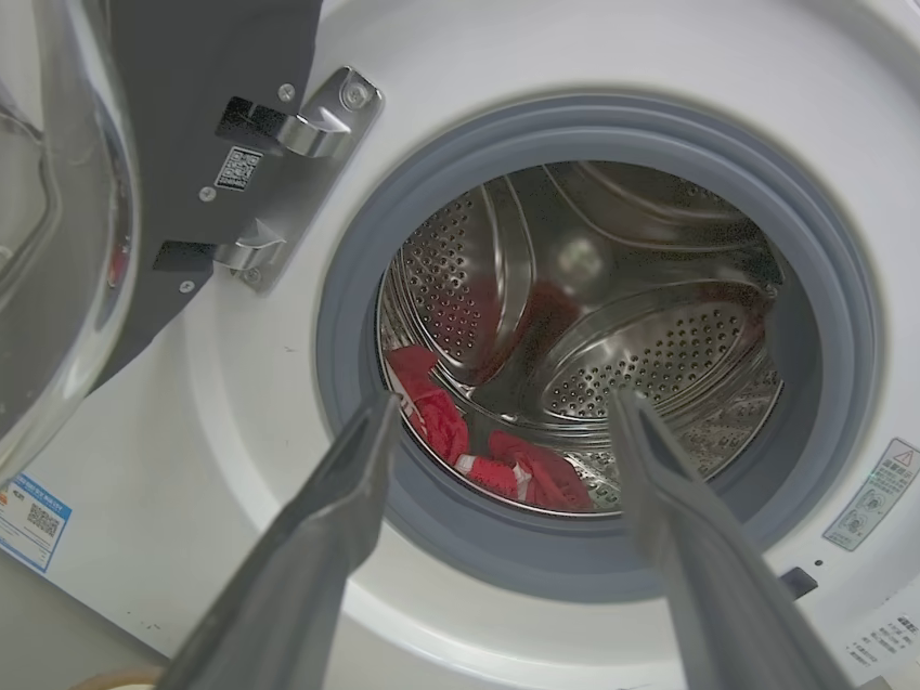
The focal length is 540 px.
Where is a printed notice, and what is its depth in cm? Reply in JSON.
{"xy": [904, 458], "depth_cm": 33.0}
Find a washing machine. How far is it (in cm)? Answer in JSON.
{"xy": [823, 218], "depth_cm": 27.7}
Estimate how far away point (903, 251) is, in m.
0.280
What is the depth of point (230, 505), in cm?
39.8
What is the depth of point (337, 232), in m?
0.324
